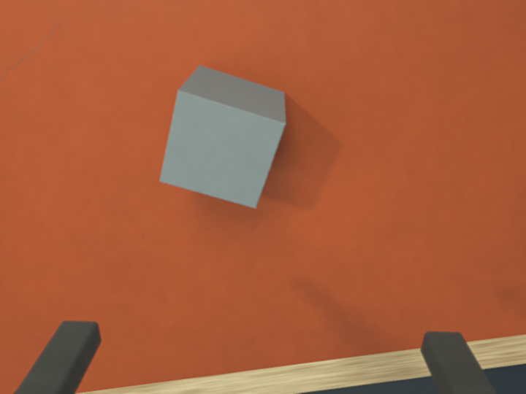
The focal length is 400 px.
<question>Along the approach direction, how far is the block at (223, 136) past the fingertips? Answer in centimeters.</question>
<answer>The block at (223, 136) is 6.7 cm ahead.</answer>
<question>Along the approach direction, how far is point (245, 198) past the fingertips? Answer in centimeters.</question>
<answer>Point (245, 198) is 6.9 cm ahead.</answer>
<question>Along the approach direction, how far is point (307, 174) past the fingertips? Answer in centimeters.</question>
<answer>Point (307, 174) is 11.8 cm ahead.</answer>
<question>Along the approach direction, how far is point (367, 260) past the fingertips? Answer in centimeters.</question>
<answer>Point (367, 260) is 12.2 cm ahead.</answer>
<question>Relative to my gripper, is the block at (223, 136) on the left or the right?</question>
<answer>Left, I think.</answer>
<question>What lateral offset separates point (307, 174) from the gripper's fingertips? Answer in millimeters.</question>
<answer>23 mm right to line up with point (307, 174).</answer>
